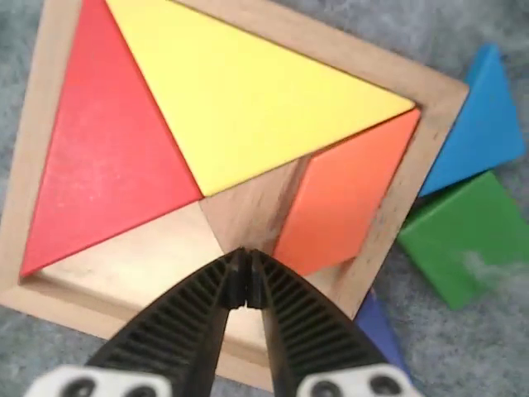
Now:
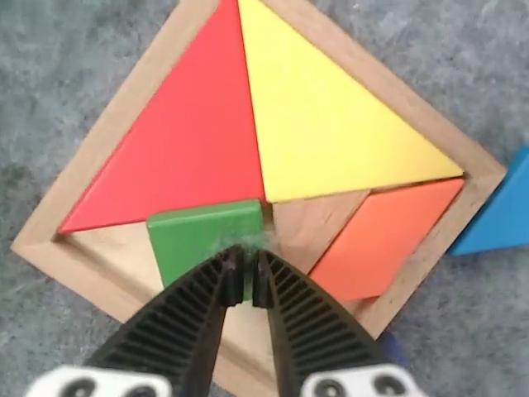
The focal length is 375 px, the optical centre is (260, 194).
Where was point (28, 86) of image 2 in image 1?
out of view
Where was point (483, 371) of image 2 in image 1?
[494, 305]
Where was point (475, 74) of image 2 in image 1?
out of view
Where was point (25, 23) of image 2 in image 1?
out of view
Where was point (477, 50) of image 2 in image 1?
out of view
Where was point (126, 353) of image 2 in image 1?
on the gripper
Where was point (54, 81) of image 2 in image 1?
out of view
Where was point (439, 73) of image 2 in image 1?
out of view
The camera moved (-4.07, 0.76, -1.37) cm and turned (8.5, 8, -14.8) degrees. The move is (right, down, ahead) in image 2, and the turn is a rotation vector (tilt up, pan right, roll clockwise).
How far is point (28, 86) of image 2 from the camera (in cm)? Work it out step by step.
In image 1: out of view, so can't triangulate
Estimated depth ≈ 13.0 cm
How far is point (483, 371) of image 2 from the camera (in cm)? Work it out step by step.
In image 1: (494, 305)
Lens distortion: small
Corrected for the turn = (494, 305) rotated by (-8.5, -8, 14.8) degrees = (398, 409)
Disparity in x = 398 − 483 = -85 px
Pixels from centre = 398 − 260 = 138 px
Depth = (focal length × move right − pixels from centre × move ahead) / disparity = (375 × (-4.07) − 138 × (-1.37)) / (-85) = (-1526.25 − (-189.06)) / (-85) = -1337.19 / (-85) = 15.7 cm
